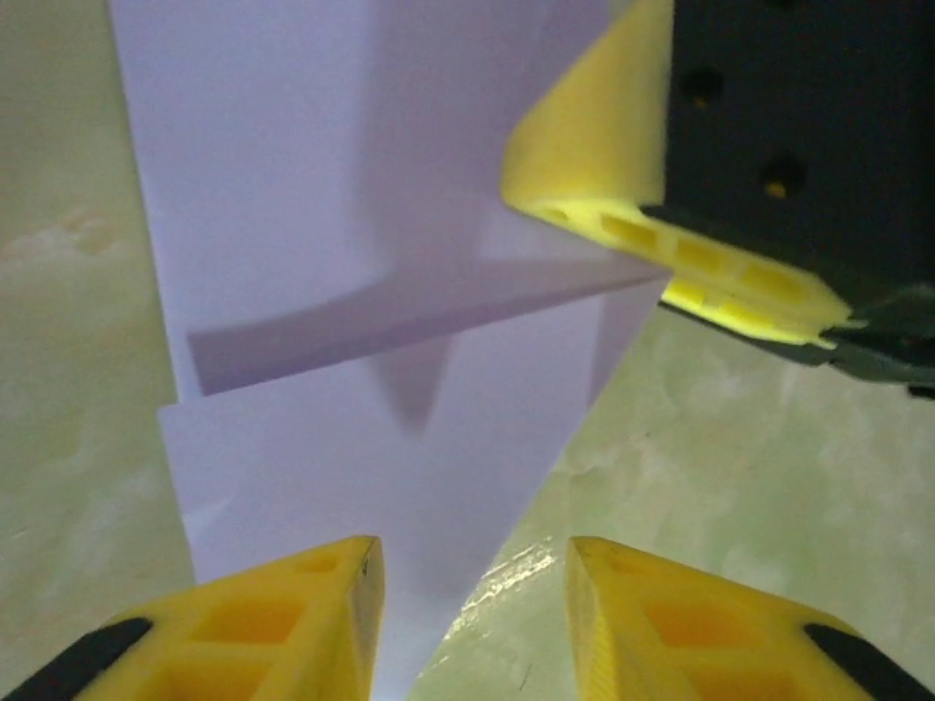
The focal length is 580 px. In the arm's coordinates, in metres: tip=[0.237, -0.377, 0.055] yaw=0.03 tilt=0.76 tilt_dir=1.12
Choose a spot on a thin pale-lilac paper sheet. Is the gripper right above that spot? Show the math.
Thin pale-lilac paper sheet: pixel (364, 438)
Spot straight below the gripper: (408, 503)
Gap right in the image ≈ -0.011 m
Gap up in the image ≈ 0.015 m
Image right, in the arm's axes = (cos(yaw), sin(yaw)) = (cos(0.03), sin(0.03)) = (1.000, 0.030)
Image up, in the arm's axes = (-sin(yaw), cos(yaw)) = (-0.030, 1.000)
Move = gap right * image right + gap up * image up = -0.011 * (1.000, 0.030) + 0.015 * (-0.030, 1.000) = (-0.011, 0.015) m
New position = tip + move = (0.237, -0.377) + (-0.011, 0.015) = (0.226, -0.362) m
Length of the move = sqrt((-0.011)^2 + 0.015^2) = 0.019 m
Lined up (within 0.02 m)? 0.019 < 0.02, so yes
